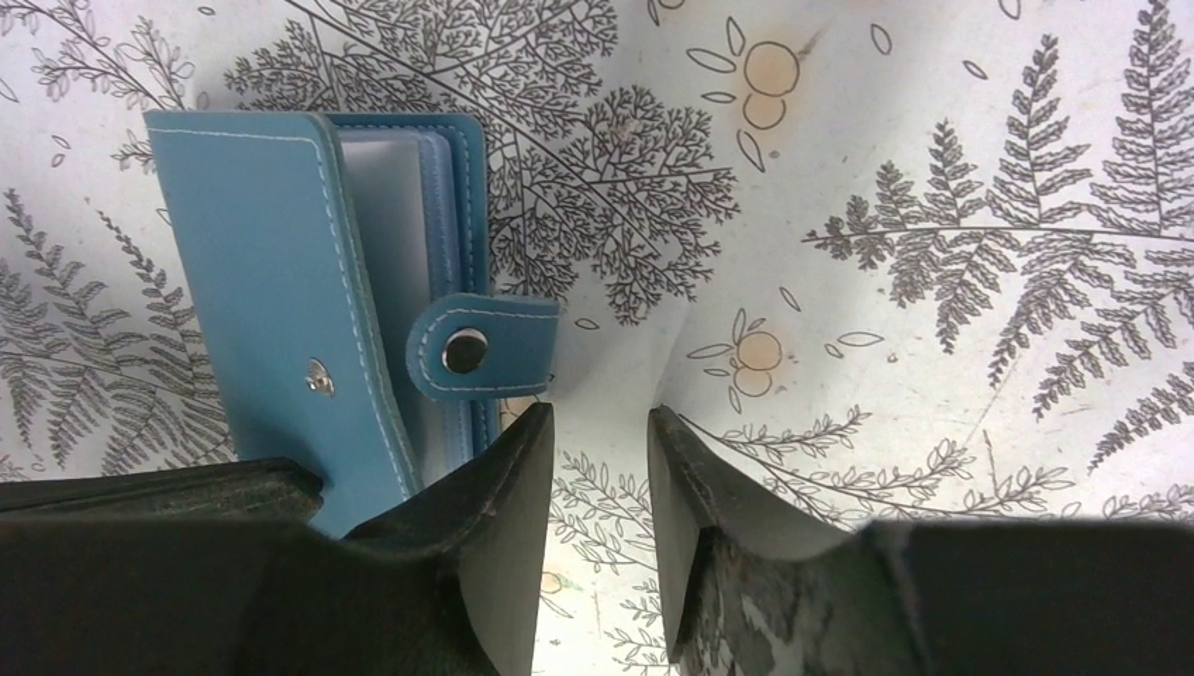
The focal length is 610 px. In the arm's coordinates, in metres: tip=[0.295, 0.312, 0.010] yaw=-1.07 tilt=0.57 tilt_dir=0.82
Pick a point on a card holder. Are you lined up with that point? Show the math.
Card holder: pixel (371, 351)
Spot straight below the gripper: (603, 411)
Offset right in the picture ≈ -0.034 m
Offset up in the picture ≈ 0.029 m
Picture right, in the arm's axes = (cos(yaw), sin(yaw)) = (cos(-1.07), sin(-1.07)) = (0.480, -0.877)
Picture up, in the arm's axes = (-sin(yaw), cos(yaw)) = (0.877, 0.480)
Move = offset right × picture right + offset up × picture up = -0.034 × (0.480, -0.877) + 0.029 × (0.877, 0.480) = (0.009, 0.044) m
Goal = tip + move = (0.295, 0.312) + (0.009, 0.044) = (0.304, 0.356) m
Length of the move = √(0.009² + 0.044²) = 0.045 m
Lined up (within 0.02 m)? 0.045 ≥ 0.02, so no
